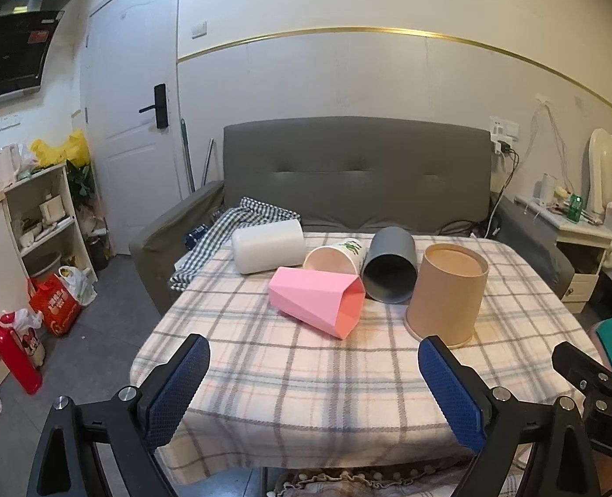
Find the pink faceted cup. Give the pixel, then the depth in inches.
x=317, y=302, 10.2 inches
What distance is there between the grey cup at x=389, y=269 and the surface at x=282, y=434? Measure in inches.
Roughly 10.1 inches in a straight line.
Which has more distance from the camera: the surface at x=356, y=212 or the white printed cup?
My answer is the surface at x=356, y=212.
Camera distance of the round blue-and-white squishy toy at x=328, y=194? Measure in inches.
I don't see the round blue-and-white squishy toy anywhere in the frame.
Less than 20 inches from the camera: is that where the plaid-covered table at x=306, y=383 is?
Yes
